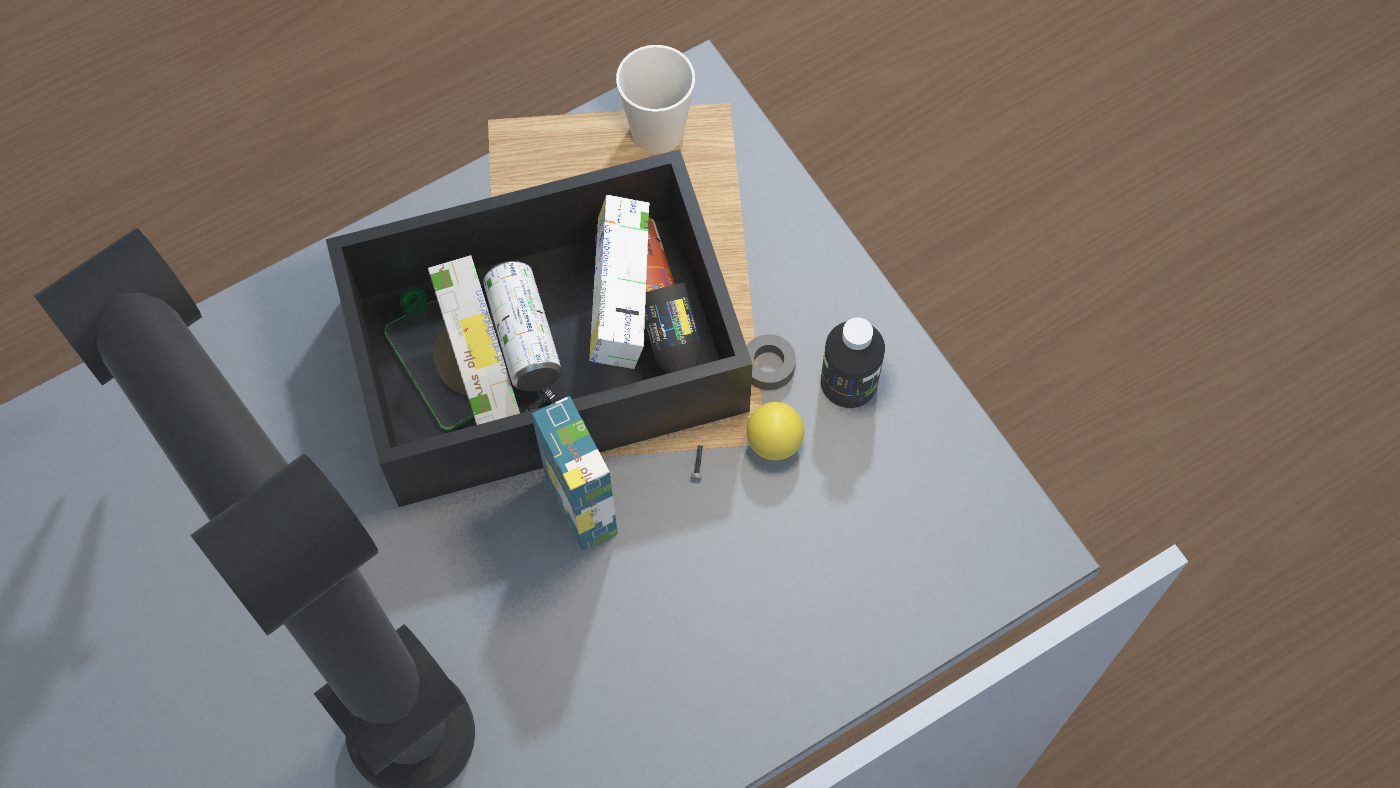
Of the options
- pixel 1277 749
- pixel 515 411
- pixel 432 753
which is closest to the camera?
pixel 432 753

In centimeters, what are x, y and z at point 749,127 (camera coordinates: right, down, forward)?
(5.6, -30.3, 205.4)

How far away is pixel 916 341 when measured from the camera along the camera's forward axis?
6.379ft

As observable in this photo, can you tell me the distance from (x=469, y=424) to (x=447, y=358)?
0.074 metres

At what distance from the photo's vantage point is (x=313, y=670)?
1799 mm

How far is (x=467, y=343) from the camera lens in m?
1.854

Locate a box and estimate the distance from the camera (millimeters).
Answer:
(473, 340), 1854 millimeters

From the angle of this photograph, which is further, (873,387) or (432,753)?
(873,387)

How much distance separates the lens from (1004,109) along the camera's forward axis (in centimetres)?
314.2

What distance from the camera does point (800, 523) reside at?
1861mm

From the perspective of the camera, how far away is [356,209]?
306.5 cm

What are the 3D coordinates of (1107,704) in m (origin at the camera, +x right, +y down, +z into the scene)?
(0.613, 0.467, 2.716)

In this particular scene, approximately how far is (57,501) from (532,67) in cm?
152.2

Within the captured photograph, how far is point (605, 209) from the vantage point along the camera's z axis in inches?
73.34

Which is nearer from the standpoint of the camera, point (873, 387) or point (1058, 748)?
point (873, 387)

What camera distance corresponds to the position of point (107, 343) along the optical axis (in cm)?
146.9

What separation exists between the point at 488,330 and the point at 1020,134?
153.0cm

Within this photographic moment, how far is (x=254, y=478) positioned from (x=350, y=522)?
0.087 metres
